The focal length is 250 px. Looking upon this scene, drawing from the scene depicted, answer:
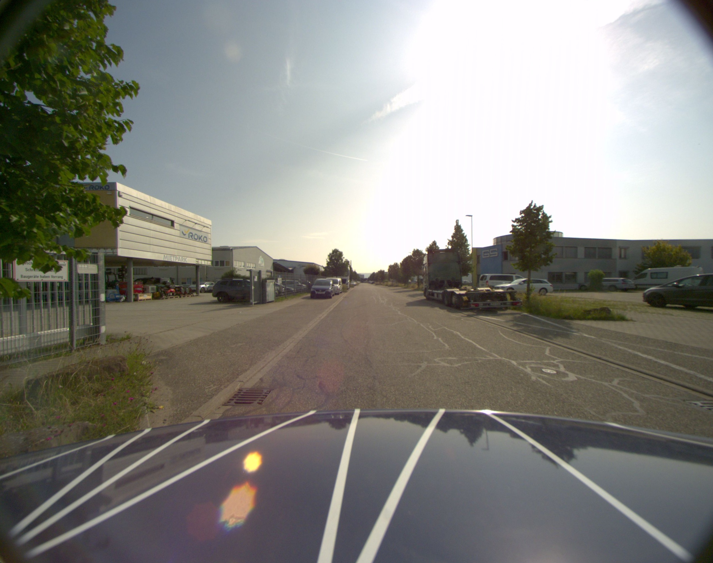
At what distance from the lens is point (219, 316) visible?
37.9ft

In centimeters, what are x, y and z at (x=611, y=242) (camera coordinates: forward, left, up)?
(3449, -3497, 572)

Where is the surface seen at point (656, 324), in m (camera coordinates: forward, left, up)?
(8.37, -9.97, -1.35)

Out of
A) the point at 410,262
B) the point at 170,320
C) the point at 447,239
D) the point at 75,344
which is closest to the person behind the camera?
the point at 75,344

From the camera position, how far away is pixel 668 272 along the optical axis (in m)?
28.0

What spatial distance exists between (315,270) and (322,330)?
109 ft

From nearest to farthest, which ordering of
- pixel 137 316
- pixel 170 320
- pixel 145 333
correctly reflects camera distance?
pixel 145 333
pixel 170 320
pixel 137 316

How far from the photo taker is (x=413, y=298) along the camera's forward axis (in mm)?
22688

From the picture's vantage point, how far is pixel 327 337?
7.58 meters

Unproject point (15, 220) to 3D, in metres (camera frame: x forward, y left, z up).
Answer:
(1.64, 2.24, 0.42)

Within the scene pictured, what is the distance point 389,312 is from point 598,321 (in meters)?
8.02

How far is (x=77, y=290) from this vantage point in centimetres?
554

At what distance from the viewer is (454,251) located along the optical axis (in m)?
19.0

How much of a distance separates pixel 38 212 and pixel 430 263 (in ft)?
61.0

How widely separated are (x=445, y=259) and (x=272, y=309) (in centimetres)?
1262

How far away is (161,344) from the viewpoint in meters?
6.47

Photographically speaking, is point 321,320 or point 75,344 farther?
point 321,320

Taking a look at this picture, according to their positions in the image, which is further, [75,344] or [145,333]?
[145,333]

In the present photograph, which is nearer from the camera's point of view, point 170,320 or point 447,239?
point 170,320

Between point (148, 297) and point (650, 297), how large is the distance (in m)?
31.4

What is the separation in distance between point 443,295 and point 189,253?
875 inches

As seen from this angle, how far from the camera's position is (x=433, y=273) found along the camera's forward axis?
18.6 m

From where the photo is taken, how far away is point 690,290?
11.2m
